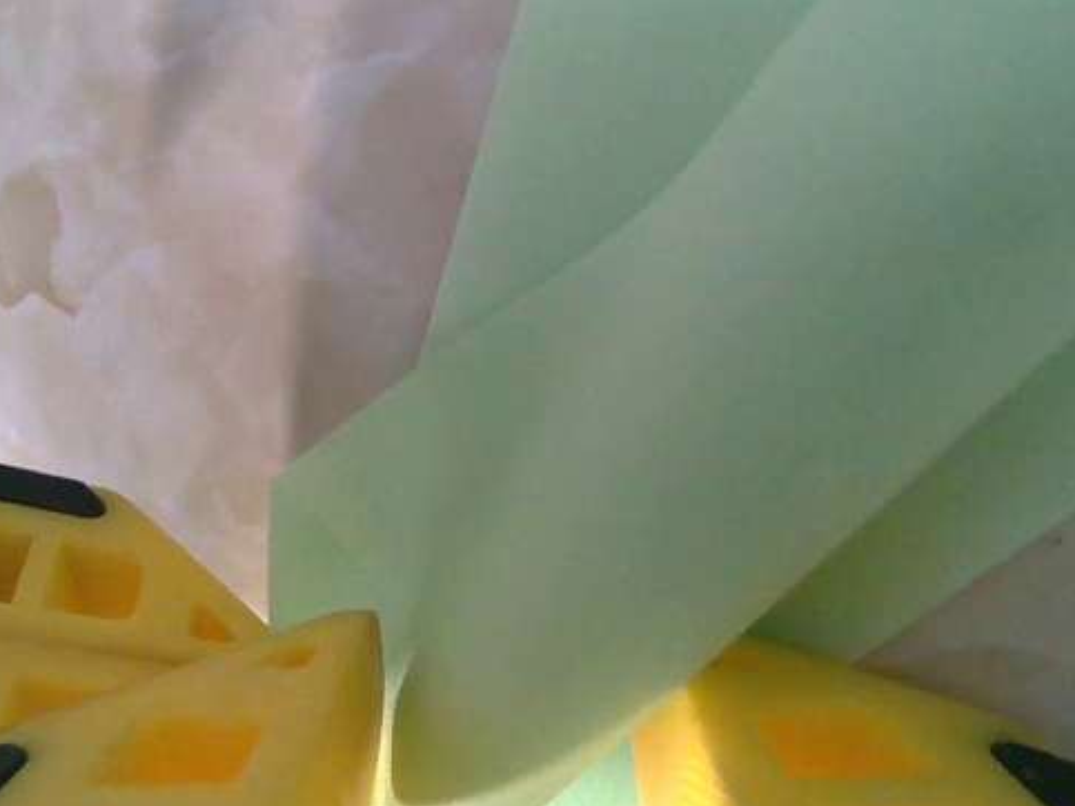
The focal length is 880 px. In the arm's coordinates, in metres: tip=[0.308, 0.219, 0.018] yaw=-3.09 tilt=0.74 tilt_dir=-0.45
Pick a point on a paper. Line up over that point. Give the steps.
Paper: at (800, 339)
Going straight down, the gripper lands at: (520, 653)
Offset right in the image ≈ 0.028 m
Offset up in the image ≈ 0.037 m
Image right, in the arm's axes = (cos(yaw), sin(yaw)) = (cos(-3.09), sin(-3.09)) = (-0.999, -0.052)
Image up, in the arm's axes = (-sin(yaw), cos(yaw)) = (0.052, -0.999)
Move = offset right × image right + offset up × image up = 0.028 × (-0.999, -0.052) + 0.037 × (0.052, -0.999) = (-0.026, -0.038) m
Target = tip + move = (0.308, 0.219) + (-0.026, -0.038) = (0.282, 0.181) m
Length of the move = √((-0.026)² + (-0.038)²) = 0.046 m
Lined up before the move (within 0.02 m)? 0.046 ≥ 0.02, so no
